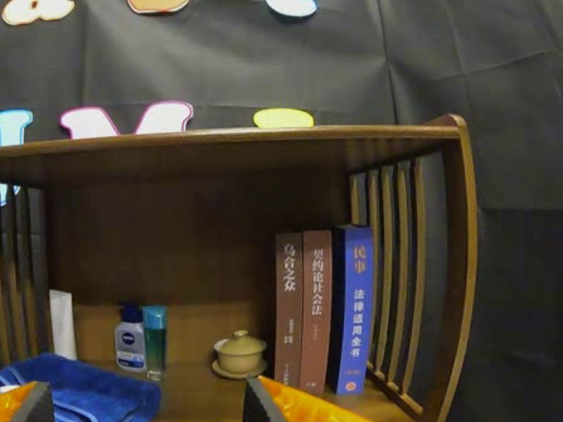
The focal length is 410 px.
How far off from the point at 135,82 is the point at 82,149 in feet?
2.603

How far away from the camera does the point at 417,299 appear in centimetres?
47.9

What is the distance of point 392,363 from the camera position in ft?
1.707

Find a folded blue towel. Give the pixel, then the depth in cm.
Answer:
[90, 407], 37.1 cm

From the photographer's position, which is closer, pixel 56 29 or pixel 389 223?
pixel 389 223

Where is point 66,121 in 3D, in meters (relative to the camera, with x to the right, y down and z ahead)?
(-0.556, -0.281, 0.961)

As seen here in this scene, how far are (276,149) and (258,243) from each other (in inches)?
12.38

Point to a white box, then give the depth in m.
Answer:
(63, 323), 0.551 m

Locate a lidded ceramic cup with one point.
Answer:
[241,355]

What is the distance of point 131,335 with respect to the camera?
604 mm

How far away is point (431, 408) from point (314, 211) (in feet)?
1.407

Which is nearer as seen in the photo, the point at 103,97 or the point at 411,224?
the point at 411,224

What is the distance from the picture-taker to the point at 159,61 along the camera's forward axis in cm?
104.3

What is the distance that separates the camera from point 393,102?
119.4 cm

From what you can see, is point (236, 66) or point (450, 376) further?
point (236, 66)

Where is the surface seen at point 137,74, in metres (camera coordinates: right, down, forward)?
(-0.371, -0.434, 1.025)

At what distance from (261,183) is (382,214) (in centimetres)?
22.2

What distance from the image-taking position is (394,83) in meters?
1.208

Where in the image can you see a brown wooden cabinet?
(203, 188)

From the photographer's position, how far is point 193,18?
1083 mm

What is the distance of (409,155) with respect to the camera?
19.53 inches
